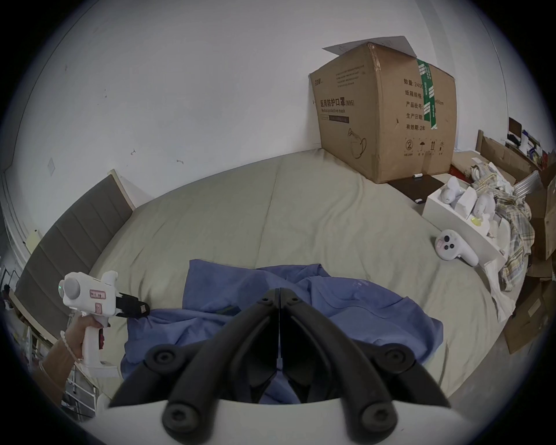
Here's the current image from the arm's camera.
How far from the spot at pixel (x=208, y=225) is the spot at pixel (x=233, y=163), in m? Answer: 0.618
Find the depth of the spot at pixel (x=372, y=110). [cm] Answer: 39.6
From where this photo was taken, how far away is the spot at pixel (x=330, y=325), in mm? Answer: 64
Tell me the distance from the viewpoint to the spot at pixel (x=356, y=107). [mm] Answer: 473
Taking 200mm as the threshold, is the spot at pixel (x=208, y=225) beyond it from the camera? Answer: Yep.
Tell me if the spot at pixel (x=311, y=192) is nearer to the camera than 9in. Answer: Nope.
